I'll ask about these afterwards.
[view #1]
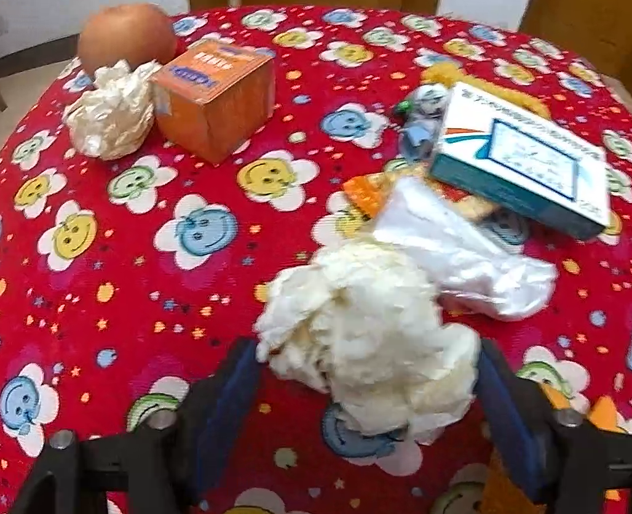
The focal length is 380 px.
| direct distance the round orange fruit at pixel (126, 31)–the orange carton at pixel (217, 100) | 12.3 centimeters |
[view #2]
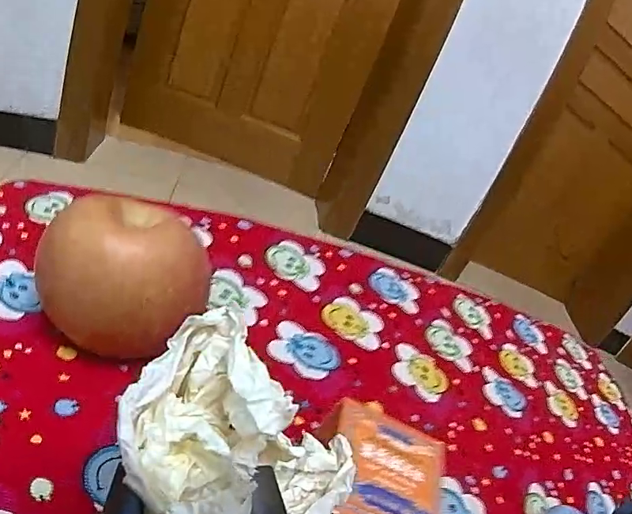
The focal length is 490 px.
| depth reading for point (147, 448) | 9.0 centimeters |
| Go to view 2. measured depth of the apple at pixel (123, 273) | 16.6 centimeters |
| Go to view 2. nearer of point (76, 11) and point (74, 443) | point (74, 443) |
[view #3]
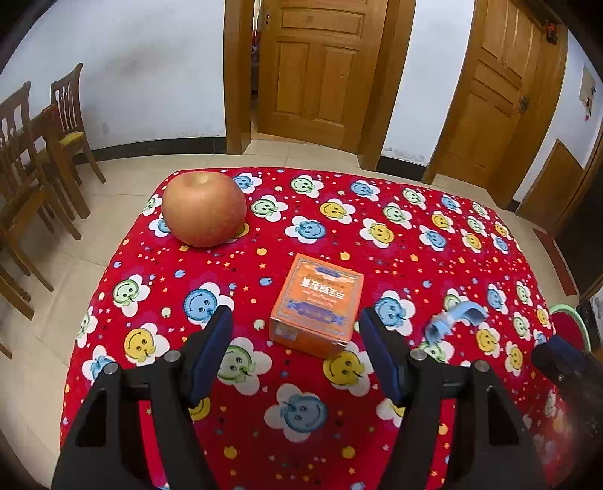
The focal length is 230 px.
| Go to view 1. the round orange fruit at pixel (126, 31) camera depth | 19.7 centimeters |
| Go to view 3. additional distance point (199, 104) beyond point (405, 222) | 87.2 centimeters |
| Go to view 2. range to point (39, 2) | 106.4 centimeters |
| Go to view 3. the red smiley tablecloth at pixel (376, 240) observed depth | 21.8 centimeters |
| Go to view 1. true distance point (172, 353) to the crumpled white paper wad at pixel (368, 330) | 8.3 centimeters |
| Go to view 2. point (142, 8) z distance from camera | 148.8 centimeters |
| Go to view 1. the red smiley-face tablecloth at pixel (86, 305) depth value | 14.3 centimeters |
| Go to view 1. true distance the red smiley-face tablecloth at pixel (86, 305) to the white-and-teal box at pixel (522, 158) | 19.9 centimeters |
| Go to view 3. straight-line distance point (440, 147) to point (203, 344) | 161.2 centimeters |
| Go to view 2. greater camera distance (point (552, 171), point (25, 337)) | point (552, 171) |
